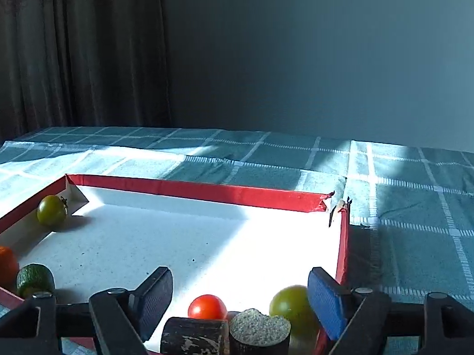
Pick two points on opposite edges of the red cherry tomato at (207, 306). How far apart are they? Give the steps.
Real size ≈ 2.4 cm
Endpoints: (188, 306), (225, 307)
Size in the image = sqrt((225 - 188)^2 + (307 - 306)^2) = 37 px
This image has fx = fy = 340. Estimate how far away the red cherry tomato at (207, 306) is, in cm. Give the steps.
Depth = focal length * real size / size in the image = 340 * 2.4 / 37 = 22.1 cm
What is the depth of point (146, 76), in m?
1.298
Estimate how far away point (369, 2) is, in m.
0.856
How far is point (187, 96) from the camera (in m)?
1.340
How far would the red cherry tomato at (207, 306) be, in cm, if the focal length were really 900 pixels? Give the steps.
Depth = focal length * real size / size in the image = 900 * 2.4 / 37 = 58.4 cm
